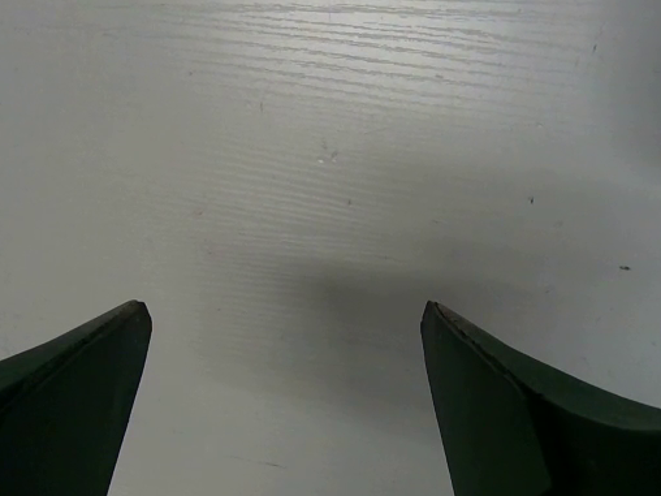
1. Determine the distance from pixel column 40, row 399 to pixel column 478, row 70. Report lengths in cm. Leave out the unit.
20.2
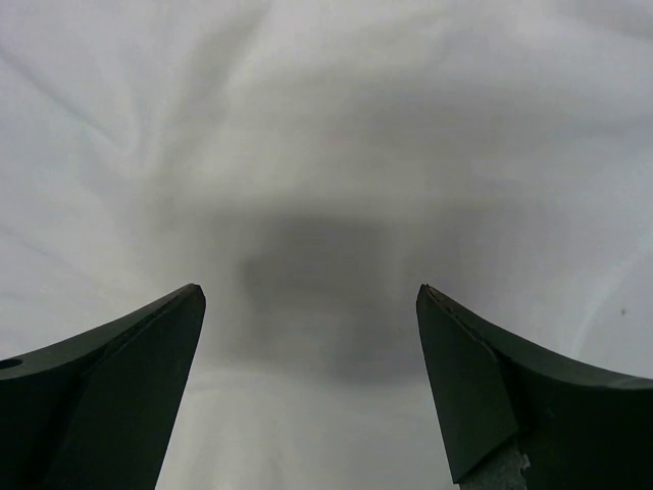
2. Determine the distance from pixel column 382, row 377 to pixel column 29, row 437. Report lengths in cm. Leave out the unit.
16.0
